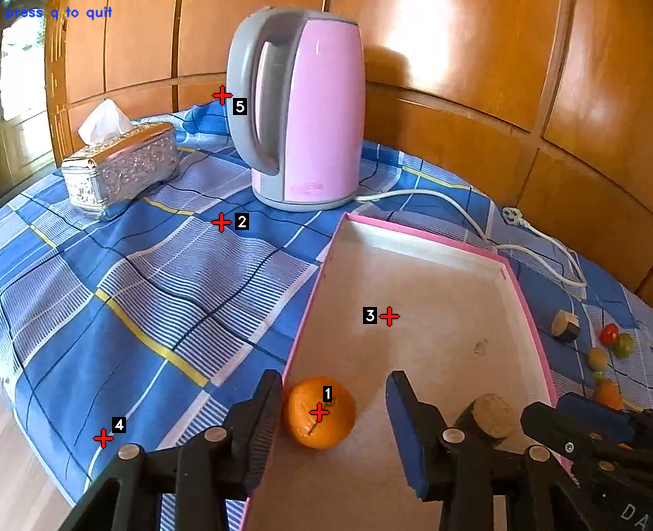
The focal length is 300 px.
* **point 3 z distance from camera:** 23.6 cm
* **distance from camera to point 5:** 55.9 cm
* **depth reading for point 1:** 13.3 cm
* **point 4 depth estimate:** 12.4 cm
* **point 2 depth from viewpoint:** 32.5 cm
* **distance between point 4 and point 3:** 23.2 cm
